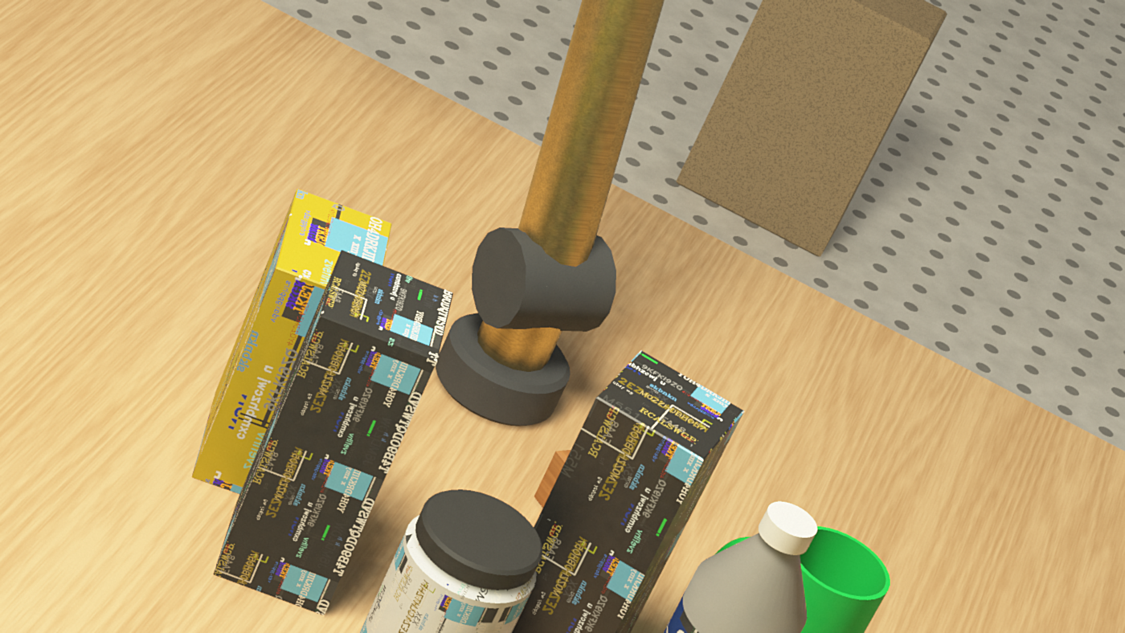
Of the two, the jar at (x=459, y=569) and pixel (x=1073, y=248), which one is farther back? Use a full sentence.
Answer: Between the jar at (x=459, y=569) and pixel (x=1073, y=248), the object deeper in the scene is pixel (x=1073, y=248).
In terms of distance to the camera, which is greater: the box at (x=334, y=432) or pixel (x=674, y=31)? Use a full sentence.
Answer: In this photo, of the box at (x=334, y=432) and pixel (x=674, y=31), the more distant one is pixel (x=674, y=31).
How far is pixel (x=330, y=486) from where the picture was taken? Use a full sentence.
Answer: From the lens, pixel (x=330, y=486) is about 1.72 m away.
What's the depth to pixel (x=231, y=353)? Use a full sentence.
Answer: The distance between the camera and pixel (x=231, y=353) comes out to 1.89 m.
What depth does the camera see pixel (x=141, y=206) at? Use a full sentence.
Answer: Pixel (x=141, y=206) sits 2.06 m from the camera.
